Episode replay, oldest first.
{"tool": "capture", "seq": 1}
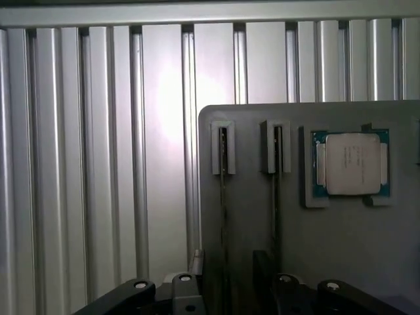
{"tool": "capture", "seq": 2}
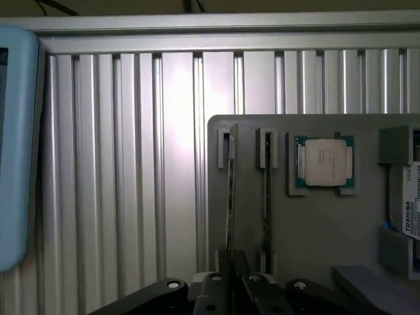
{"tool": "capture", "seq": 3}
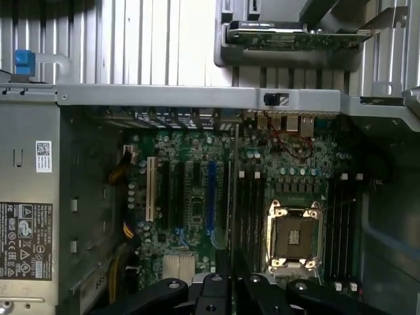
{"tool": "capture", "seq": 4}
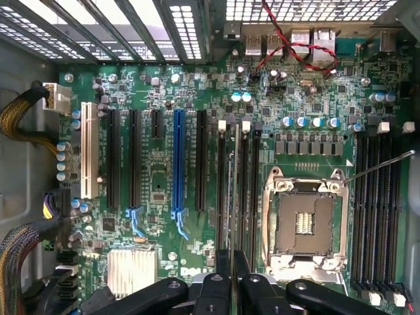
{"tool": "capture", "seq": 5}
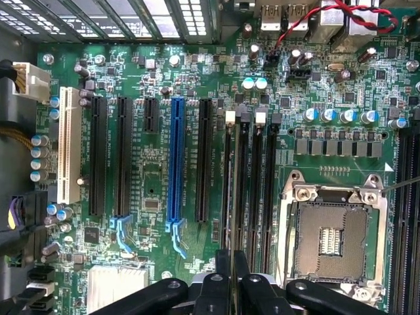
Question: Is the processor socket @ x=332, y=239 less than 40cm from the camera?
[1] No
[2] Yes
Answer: [2] Yes

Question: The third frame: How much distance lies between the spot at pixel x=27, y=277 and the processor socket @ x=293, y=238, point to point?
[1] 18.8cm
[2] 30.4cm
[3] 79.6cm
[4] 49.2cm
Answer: [2] 30.4cm

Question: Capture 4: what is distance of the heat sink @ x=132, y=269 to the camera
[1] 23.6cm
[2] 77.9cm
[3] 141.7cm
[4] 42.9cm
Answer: [1] 23.6cm

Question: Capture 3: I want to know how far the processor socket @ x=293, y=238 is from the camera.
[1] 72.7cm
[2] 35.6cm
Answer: [2] 35.6cm

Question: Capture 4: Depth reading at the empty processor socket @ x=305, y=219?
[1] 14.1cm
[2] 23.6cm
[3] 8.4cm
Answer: [2] 23.6cm

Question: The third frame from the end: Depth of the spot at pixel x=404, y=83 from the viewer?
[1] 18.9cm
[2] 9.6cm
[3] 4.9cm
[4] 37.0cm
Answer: [4] 37.0cm

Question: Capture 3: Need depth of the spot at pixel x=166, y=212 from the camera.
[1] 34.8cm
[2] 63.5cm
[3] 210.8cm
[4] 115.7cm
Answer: [1] 34.8cm

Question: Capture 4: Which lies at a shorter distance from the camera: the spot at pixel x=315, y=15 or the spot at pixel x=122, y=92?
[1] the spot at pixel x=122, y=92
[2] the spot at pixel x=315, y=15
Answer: [2] the spot at pixel x=315, y=15

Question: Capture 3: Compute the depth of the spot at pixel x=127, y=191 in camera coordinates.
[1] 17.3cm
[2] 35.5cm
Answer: [2] 35.5cm

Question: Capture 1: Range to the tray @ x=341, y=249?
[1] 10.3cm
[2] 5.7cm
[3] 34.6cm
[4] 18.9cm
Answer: [4] 18.9cm

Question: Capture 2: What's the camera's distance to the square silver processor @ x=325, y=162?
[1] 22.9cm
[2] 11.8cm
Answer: [1] 22.9cm

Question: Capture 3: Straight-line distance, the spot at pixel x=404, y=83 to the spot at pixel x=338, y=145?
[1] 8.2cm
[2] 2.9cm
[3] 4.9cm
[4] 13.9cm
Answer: [4] 13.9cm

